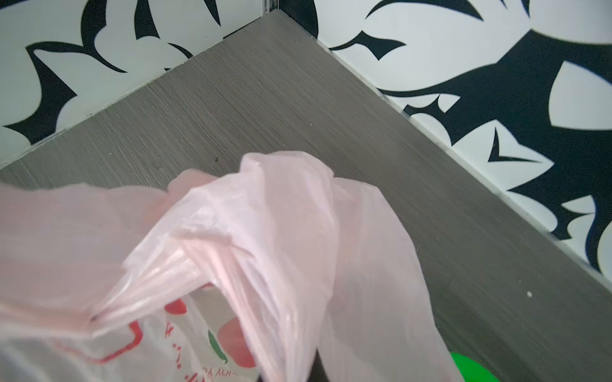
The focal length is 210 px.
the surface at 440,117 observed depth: 42.4 centimetres
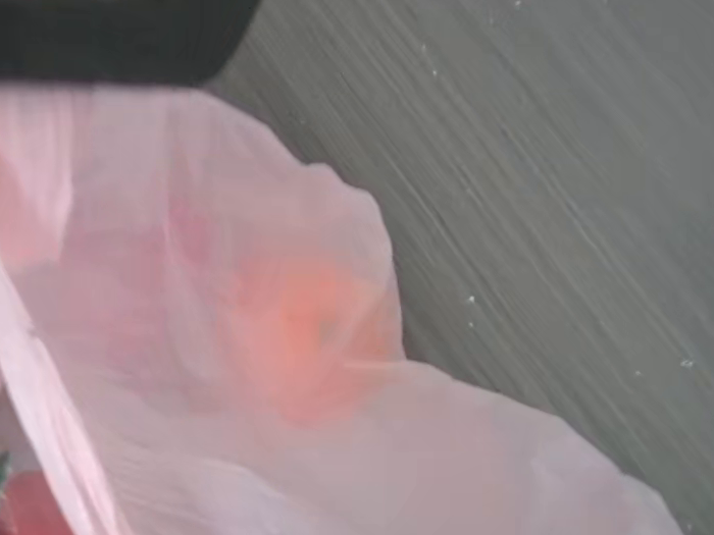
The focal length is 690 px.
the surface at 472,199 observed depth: 41.2 centimetres
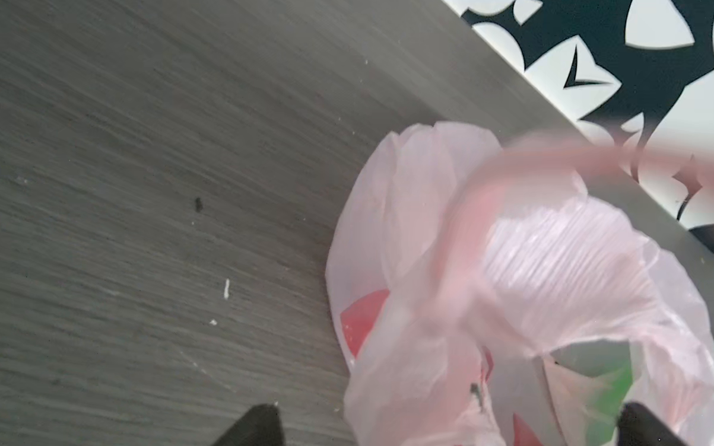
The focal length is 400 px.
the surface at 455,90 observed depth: 40.8 centimetres
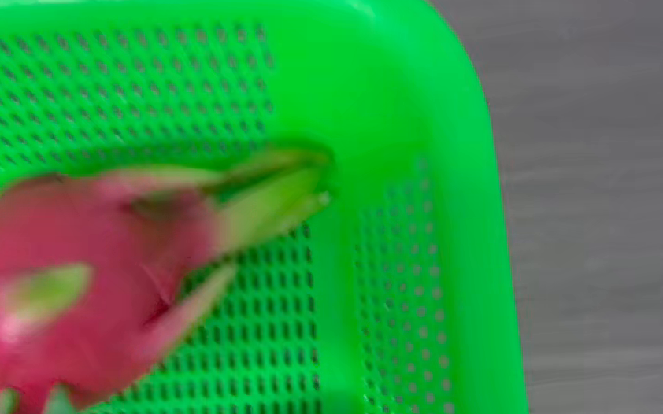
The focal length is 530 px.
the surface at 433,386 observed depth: 18.3 centimetres
